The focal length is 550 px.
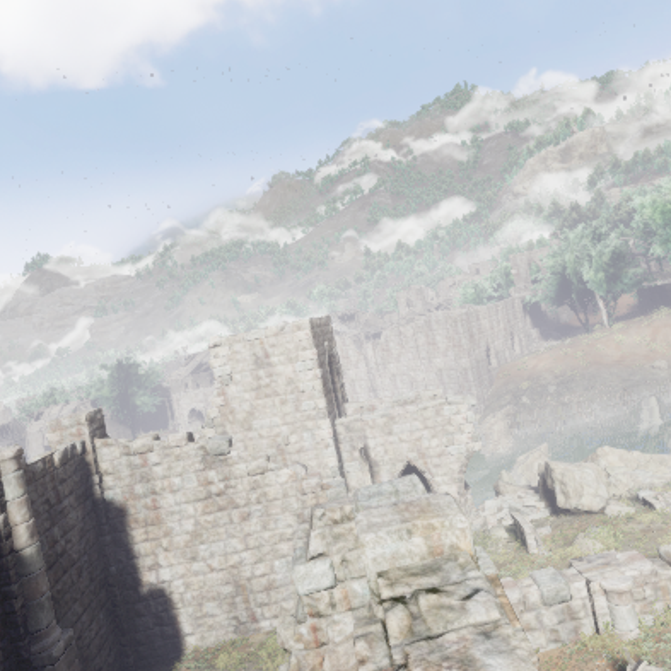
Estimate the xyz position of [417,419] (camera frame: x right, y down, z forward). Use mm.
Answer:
(3539, 3580, 23577)

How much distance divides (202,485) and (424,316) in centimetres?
4553

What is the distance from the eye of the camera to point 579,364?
159 feet

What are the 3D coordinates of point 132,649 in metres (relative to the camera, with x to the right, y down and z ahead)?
(-6.62, 10.25, 18.41)

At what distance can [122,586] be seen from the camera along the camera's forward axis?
1849 centimetres

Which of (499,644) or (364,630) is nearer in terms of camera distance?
(499,644)

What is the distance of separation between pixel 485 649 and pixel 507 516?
21506 mm

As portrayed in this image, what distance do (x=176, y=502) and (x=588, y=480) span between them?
14925 mm

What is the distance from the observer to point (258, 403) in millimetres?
23351

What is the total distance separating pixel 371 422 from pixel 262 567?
25.4 feet

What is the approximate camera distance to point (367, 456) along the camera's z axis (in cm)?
2398

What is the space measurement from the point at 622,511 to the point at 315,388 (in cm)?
1216

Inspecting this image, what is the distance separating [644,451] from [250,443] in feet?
80.9

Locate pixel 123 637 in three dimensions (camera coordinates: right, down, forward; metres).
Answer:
(-6.86, 9.80, 18.29)

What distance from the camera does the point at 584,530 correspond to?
1910 cm

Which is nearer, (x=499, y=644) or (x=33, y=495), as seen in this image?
(x=499, y=644)

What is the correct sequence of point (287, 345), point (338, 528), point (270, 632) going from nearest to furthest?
1. point (338, 528)
2. point (270, 632)
3. point (287, 345)

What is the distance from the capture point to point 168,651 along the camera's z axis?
18.6 meters

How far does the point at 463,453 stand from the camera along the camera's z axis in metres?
23.4

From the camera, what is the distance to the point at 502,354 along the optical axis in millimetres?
55226

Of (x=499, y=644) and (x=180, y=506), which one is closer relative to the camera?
(x=499, y=644)

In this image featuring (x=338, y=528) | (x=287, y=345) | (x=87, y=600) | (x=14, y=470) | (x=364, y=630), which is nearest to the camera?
(x=364, y=630)

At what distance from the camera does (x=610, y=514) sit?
1941 centimetres
